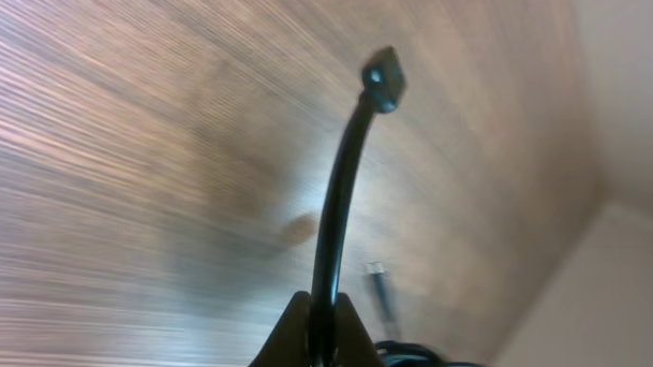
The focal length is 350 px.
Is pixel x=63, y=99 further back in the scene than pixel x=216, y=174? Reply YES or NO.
NO

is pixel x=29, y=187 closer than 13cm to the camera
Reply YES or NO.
NO

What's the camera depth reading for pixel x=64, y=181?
It's roughly 18.9cm from the lens.

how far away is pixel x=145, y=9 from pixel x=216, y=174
About 10.5cm apart.

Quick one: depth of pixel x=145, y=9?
It's about 17.9cm away.

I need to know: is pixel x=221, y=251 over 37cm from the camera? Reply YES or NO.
NO

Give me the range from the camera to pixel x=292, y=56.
Estimated at 23.6cm.

